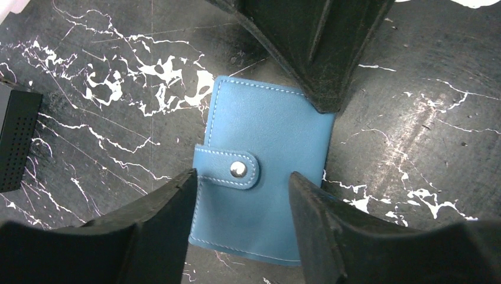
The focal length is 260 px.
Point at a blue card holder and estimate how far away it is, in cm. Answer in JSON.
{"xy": [266, 139], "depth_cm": 14.9}
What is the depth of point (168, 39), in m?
0.20
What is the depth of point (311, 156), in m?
0.15
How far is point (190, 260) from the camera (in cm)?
19.5
